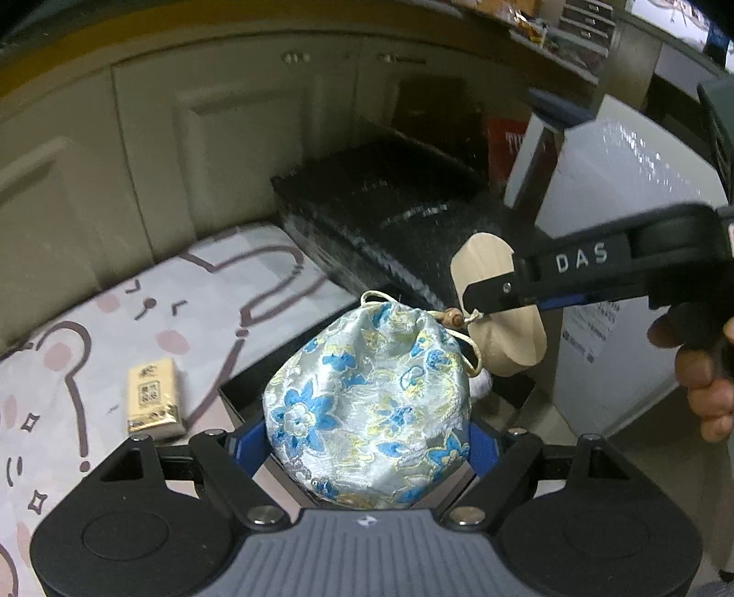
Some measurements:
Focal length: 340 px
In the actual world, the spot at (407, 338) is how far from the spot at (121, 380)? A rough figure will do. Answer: 13 in
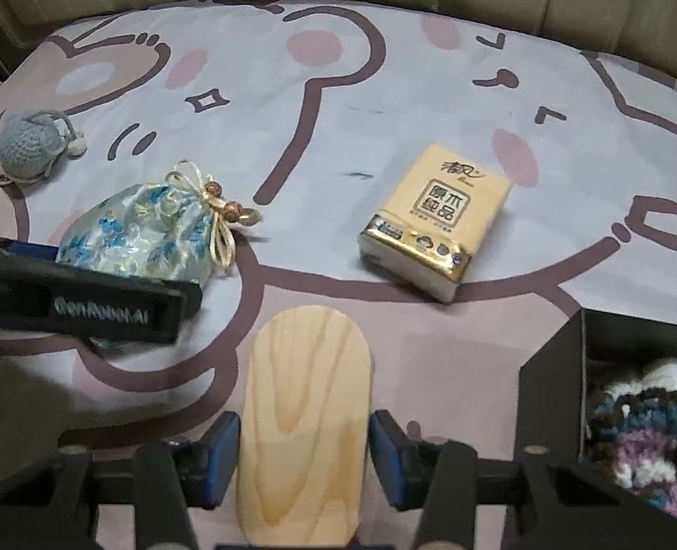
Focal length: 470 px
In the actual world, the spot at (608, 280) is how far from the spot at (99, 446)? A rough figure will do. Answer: 12 in
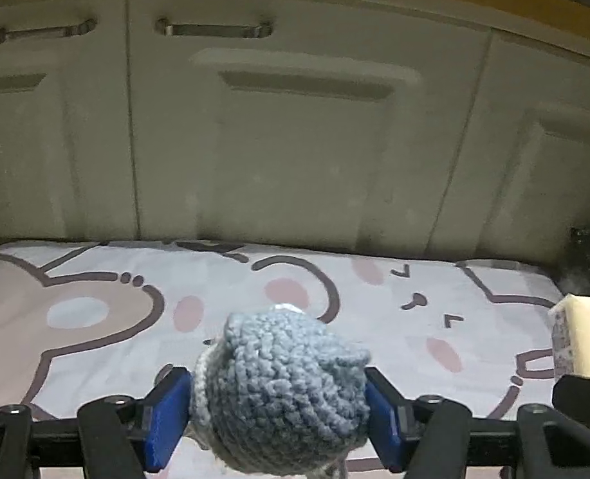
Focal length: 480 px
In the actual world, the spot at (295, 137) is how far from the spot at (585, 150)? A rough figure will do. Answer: 14 in
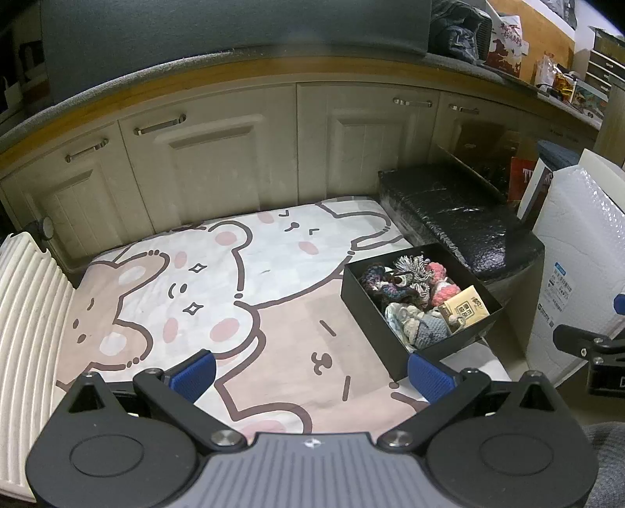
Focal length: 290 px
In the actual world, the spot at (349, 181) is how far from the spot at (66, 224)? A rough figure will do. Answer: 27 in
